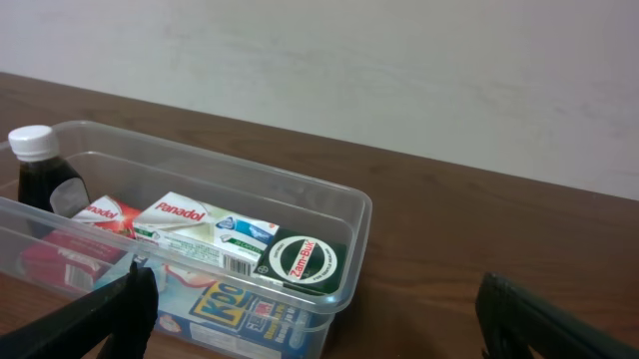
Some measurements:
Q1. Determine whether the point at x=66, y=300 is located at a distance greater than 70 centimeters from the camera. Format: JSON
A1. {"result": false}

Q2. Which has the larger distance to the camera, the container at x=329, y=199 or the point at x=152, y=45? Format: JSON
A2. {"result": "point at x=152, y=45"}

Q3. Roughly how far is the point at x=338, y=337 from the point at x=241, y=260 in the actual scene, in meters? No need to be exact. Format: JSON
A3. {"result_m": 0.10}

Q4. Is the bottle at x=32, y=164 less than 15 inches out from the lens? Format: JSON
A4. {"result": true}

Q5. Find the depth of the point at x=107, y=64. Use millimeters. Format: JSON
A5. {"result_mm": 646}

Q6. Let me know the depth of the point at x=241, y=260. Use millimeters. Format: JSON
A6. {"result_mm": 260}

